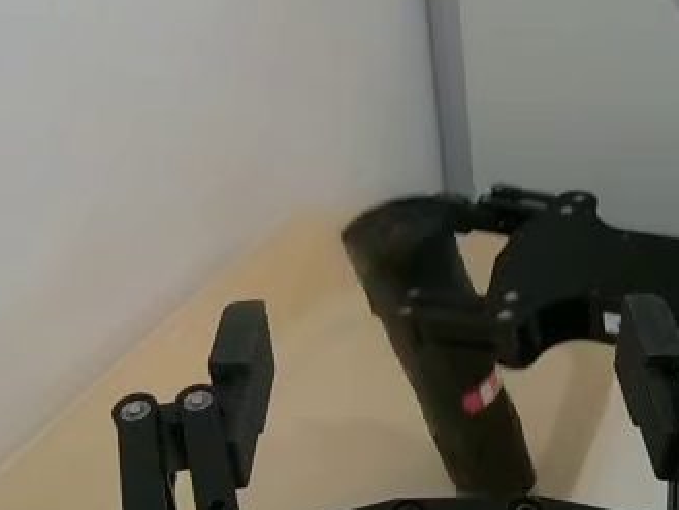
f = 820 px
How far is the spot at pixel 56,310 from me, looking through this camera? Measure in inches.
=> 17.7 inches
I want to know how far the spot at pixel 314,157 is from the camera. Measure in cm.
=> 60.9 centimeters
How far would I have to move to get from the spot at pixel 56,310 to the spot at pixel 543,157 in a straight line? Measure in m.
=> 0.431 meters
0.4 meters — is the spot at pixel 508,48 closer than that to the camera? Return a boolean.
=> false
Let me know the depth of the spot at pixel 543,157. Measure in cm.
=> 70.3 centimeters
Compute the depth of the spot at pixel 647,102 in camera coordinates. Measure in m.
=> 0.633 meters
